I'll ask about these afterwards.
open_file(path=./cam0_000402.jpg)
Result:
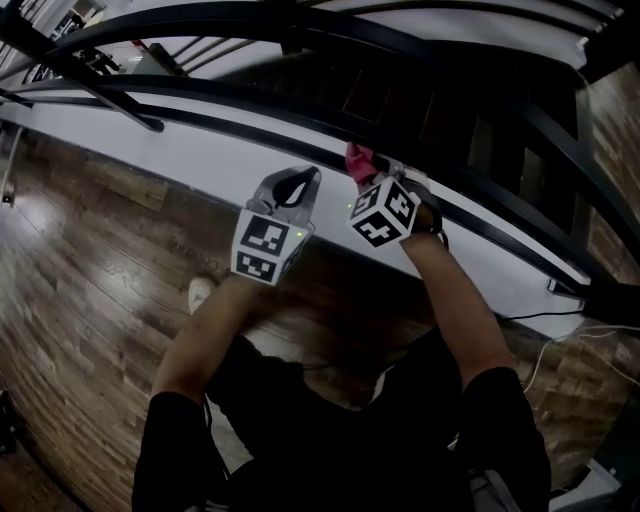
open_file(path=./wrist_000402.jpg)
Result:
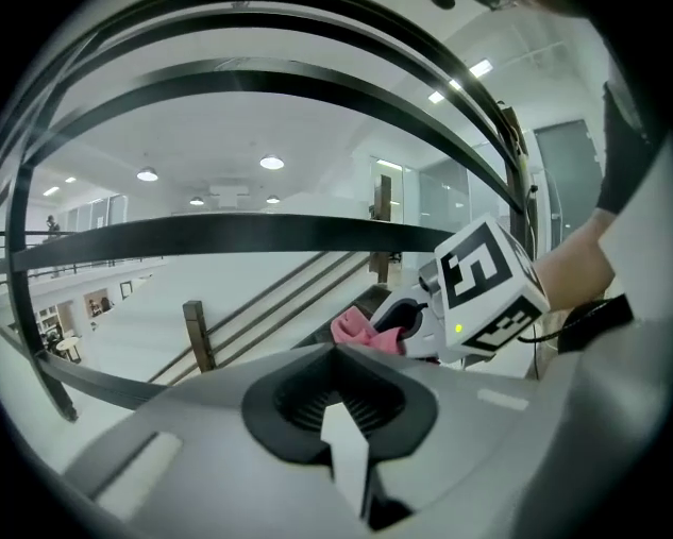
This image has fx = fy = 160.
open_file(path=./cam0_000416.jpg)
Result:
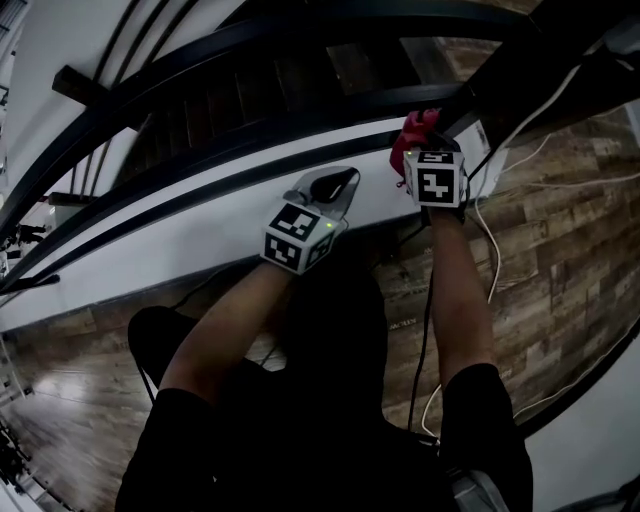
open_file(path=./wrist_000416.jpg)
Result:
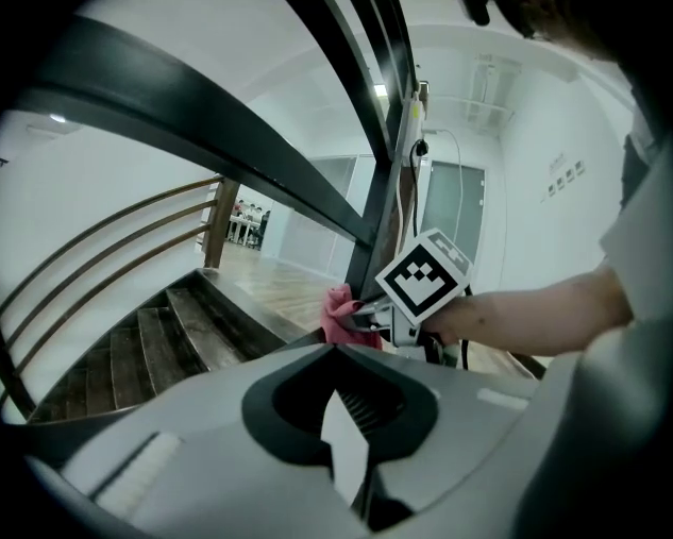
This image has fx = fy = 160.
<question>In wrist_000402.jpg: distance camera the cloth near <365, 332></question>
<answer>about 0.19 meters</answer>
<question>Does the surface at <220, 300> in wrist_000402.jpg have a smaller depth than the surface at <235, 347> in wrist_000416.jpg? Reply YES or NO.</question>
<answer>NO</answer>
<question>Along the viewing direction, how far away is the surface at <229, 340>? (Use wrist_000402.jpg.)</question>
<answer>about 1.40 meters</answer>
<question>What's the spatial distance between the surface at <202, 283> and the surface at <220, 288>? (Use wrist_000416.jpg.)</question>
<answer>about 0.29 meters</answer>
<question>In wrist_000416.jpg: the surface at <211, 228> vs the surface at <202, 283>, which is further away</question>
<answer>the surface at <211, 228></answer>
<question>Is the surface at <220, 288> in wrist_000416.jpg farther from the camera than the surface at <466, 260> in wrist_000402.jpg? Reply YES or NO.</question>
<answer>YES</answer>
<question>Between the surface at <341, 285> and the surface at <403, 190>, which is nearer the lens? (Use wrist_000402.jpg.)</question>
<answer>the surface at <341, 285></answer>
